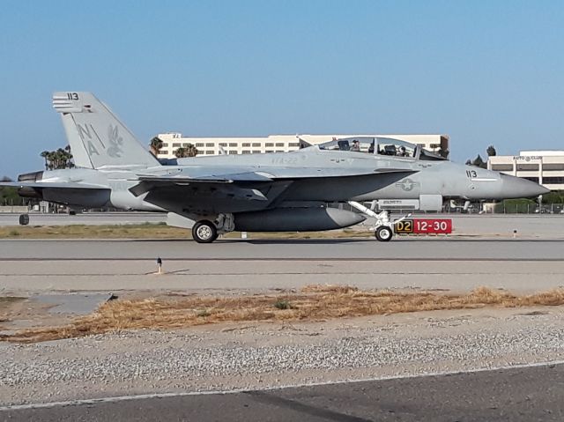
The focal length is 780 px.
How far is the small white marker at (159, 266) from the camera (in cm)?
1648.4
